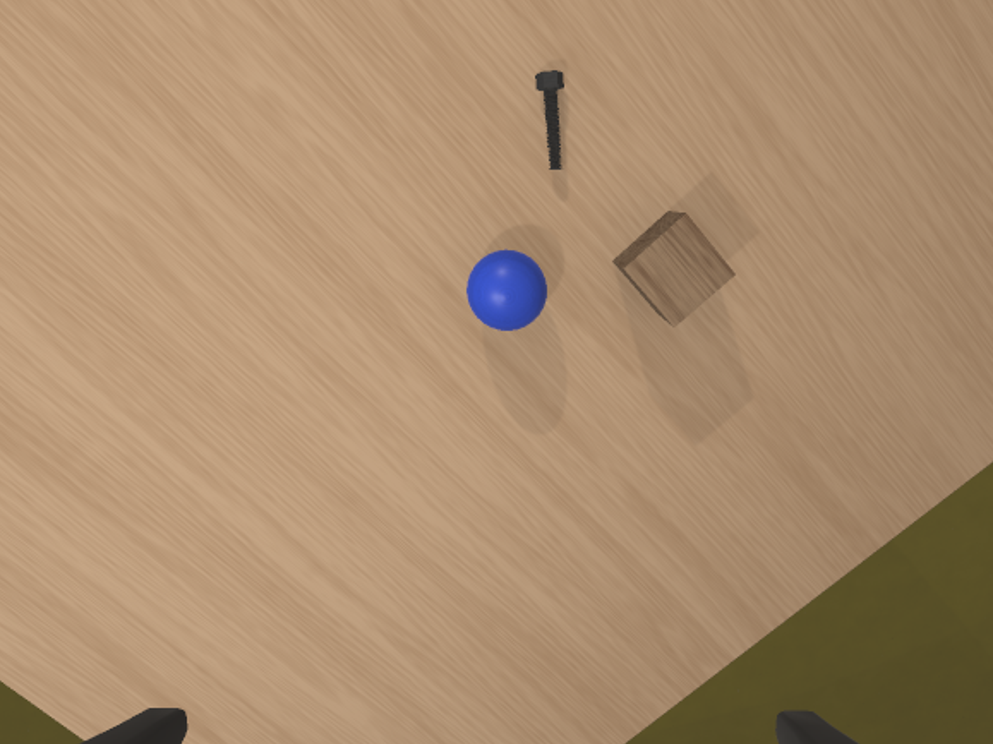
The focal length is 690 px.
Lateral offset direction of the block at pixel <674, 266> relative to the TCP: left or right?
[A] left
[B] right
[B] right
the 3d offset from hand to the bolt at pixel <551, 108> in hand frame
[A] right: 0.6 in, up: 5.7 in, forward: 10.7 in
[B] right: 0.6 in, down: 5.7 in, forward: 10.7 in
[A] right: 0.6 in, up: 5.7 in, forward: 10.7 in
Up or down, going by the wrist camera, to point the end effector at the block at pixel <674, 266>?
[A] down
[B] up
[B] up
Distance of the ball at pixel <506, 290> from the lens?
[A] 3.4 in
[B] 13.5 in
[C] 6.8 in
[B] 13.5 in
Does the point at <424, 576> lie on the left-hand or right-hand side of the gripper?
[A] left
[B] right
[A] left
